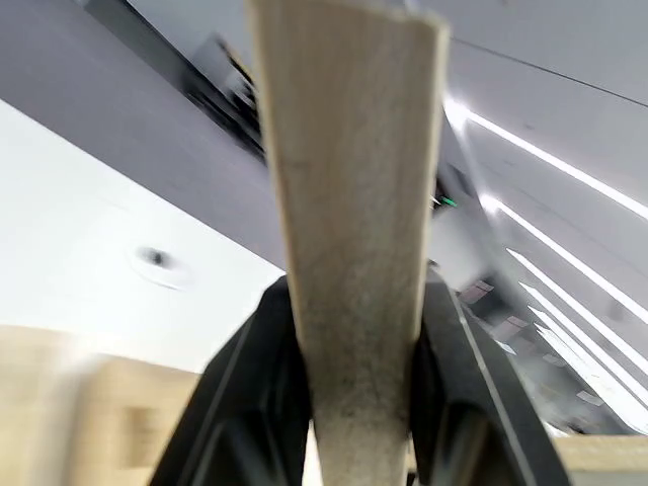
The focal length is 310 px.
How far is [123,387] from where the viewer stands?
23.6cm

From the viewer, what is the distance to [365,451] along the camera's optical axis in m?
0.074

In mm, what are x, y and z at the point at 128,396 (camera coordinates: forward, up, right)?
(235, -105, -158)

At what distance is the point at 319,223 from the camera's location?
54 mm

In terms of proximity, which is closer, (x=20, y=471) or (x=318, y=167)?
(x=318, y=167)

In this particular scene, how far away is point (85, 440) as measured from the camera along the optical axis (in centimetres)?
20.1

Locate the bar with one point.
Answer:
(349, 203)

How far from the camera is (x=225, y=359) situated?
57mm

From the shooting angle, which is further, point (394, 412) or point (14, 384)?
point (14, 384)

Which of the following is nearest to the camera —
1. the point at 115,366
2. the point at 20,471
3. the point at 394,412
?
the point at 394,412

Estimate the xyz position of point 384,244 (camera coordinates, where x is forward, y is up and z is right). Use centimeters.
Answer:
(5.4, 0.3, 0.9)

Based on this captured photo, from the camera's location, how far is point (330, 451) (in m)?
0.075

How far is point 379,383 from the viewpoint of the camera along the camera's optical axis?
0.211 feet

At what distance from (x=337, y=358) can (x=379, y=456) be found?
0.106 feet

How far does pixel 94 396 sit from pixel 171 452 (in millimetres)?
236

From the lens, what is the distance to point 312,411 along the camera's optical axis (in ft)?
0.225

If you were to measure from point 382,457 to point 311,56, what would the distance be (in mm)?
85
